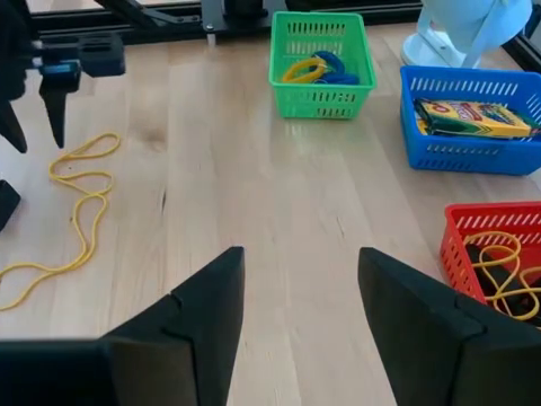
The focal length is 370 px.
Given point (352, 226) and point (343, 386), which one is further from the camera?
point (352, 226)

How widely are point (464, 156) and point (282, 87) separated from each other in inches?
7.76

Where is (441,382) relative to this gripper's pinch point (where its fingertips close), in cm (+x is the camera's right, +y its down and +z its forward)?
(2.0, 1.5, -4.3)

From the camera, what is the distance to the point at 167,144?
40.8cm

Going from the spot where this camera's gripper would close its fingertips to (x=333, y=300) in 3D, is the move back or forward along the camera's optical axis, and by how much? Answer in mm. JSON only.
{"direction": "forward", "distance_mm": 196}

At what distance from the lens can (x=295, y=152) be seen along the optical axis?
40.2cm

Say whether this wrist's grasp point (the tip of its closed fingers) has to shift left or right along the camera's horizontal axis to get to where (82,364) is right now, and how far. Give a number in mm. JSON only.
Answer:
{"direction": "left", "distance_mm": 29}

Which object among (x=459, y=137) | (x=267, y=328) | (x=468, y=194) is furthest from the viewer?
(x=468, y=194)

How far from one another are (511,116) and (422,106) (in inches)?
3.68

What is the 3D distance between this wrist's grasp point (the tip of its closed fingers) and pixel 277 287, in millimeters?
209

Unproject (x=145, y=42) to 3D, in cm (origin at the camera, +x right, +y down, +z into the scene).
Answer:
(-17.9, -23.1, 52.3)

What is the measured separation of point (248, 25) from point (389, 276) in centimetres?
50.7

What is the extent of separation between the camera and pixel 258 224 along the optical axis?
1.141ft

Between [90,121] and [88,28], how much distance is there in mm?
182

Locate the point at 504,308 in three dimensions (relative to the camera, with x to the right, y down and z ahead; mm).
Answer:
(181, 82, 282)

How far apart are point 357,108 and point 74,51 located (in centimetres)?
28.3

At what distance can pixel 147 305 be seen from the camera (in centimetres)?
30.2

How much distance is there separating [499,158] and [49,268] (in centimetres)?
43.5

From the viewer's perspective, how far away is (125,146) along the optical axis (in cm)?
40.6

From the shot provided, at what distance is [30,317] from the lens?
29.6 cm

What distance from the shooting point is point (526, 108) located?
1.306 ft

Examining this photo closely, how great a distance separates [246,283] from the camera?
0.314m

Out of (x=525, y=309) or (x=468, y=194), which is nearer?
(x=525, y=309)

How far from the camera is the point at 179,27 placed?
515 millimetres

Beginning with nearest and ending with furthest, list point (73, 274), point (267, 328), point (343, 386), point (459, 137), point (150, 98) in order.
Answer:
point (343, 386) → point (267, 328) → point (73, 274) → point (459, 137) → point (150, 98)

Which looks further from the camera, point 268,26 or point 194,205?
point 268,26

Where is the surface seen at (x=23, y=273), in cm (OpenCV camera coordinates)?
(-21.5, 6.1, 31.8)
